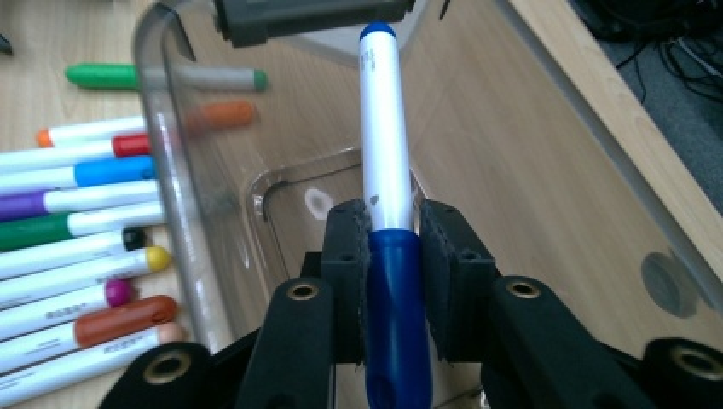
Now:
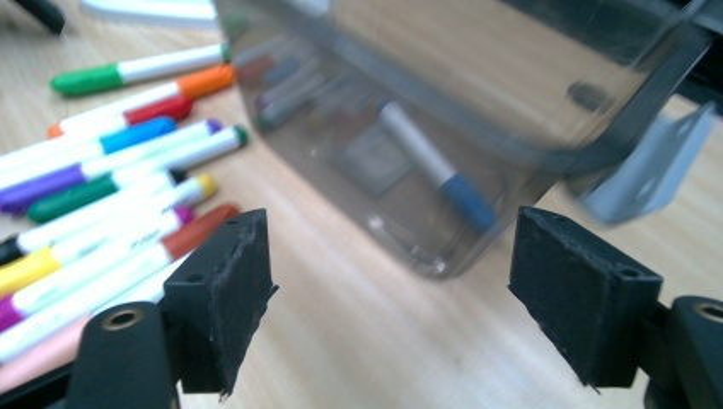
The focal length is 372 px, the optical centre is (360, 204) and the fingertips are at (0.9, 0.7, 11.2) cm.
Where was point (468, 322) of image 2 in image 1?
out of view
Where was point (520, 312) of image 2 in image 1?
out of view
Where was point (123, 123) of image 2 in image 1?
[111, 152]
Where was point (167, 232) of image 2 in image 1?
[91, 311]
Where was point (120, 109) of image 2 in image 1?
[113, 132]
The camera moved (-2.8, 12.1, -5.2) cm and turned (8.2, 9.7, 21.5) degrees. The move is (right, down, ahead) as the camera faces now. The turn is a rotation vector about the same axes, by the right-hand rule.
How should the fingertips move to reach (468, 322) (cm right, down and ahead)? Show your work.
In image 1: out of view, so can't triangulate
Depth ≈ 21.2 cm
Right of the camera = (x − centre x) × depth / focal length = (468 − 360) × 21.2 / 372 = 6.2 cm
Down from the camera = (y − centre y) × depth / focal length = (322 − 204) × 21.2 / 372 = 6.7 cm
From the fingertips = (right, down, depth) − fingertips = (6.2, 6.7, 21.2) − (0.9, 0.7, 11.2) = (5.3, 6.0, 10.0) cm
If I closed now, would that point be between the fingertips? no
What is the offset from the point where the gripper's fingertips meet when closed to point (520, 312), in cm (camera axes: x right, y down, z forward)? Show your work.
In image 1: out of view, so can't triangulate
Depth ≈ 21.9 cm
Right of the camera = (x − centre x) × depth / focal length = (520 − 360) × 21.9 / 372 = 9.4 cm
Down from the camera = (y − centre y) × depth / focal length = (312 − 204) × 21.9 / 372 = 6.4 cm
From the fingertips = (right, down, depth) − fingertips = (9.4, 6.4, 21.9) − (0.9, 0.7, 11.2) = (8.5, 5.7, 10.7) cm
If I closed now, would that point be between the fingertips? no
